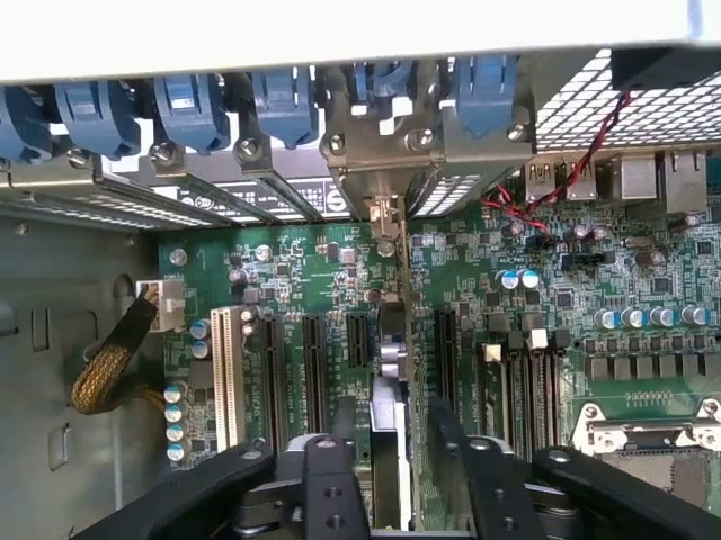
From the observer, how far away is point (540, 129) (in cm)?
14.6

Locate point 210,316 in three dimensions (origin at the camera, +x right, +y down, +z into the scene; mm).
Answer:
(-72, 20, 213)

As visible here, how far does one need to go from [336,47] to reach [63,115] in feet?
0.212

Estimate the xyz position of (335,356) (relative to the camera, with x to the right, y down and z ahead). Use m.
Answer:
(-0.012, 0.038, 0.211)

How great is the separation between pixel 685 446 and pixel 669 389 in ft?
0.088

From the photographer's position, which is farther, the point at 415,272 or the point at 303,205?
the point at 415,272

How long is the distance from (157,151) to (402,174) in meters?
0.059

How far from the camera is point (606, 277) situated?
20.7 cm

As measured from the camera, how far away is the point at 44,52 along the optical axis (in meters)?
0.060

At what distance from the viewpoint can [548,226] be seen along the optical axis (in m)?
0.205

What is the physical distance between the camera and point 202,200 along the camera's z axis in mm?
143

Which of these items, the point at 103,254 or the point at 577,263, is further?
the point at 577,263

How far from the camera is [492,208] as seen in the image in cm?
20.8

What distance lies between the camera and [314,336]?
0.671 ft

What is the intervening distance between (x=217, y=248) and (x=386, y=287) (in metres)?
0.083

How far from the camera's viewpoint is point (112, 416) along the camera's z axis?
7.24 inches

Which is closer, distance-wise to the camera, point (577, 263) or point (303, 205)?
point (303, 205)

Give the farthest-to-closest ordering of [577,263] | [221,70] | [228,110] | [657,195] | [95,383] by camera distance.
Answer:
[577,263], [657,195], [95,383], [228,110], [221,70]

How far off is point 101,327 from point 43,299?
3.4 centimetres

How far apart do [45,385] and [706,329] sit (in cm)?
27.5

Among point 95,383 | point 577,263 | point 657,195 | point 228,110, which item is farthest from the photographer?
point 577,263

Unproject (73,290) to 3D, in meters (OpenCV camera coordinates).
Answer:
(-0.107, 0.006, 0.165)

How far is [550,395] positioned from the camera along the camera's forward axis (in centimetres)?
20.6
